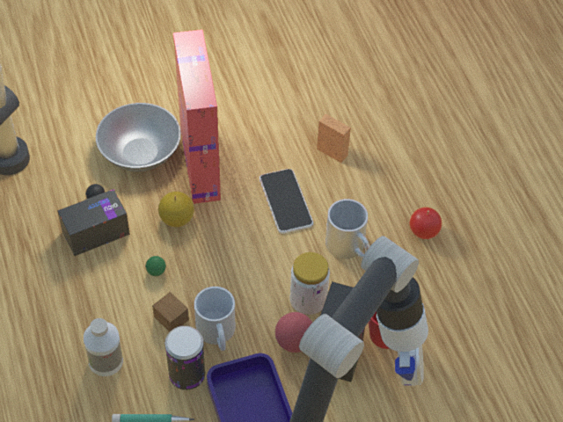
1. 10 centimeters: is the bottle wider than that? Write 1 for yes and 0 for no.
0
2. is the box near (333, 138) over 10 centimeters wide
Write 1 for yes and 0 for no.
0
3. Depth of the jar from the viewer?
207 centimeters.
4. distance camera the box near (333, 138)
234 centimeters.
